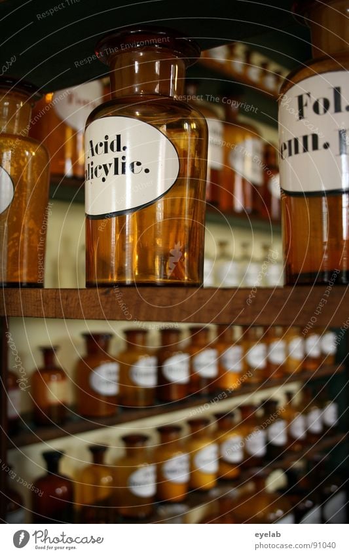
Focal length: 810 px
Question: What's the depth to point 32,296 in centimeters? Digits only.
Answer: 62.0

Question: camera to the bottle neck at 146,74 distance pls
Report lengths in centimeters. Digits only.
Answer: 60.1

Question: what depth is the white oval label at 126,166 at
Report lengths in centimeters. Digits only.
Answer: 57.0

Question: Camera-to-small amber bottle at 145,165 range in centimeters? Digits only.
Answer: 56.9

Question: How far do you reckon the small amber bottle at 145,165 is from the bottle neck at 146,74 in centimeters? Digits only.
Answer: 7.9

Question: Depth order question: does point 336,141 come after point 106,47 going away from the camera? Answer yes or no.
Answer: no

Question: What depth does the camera see point 116,160 at in centimeters? Digits only.
Answer: 57.2

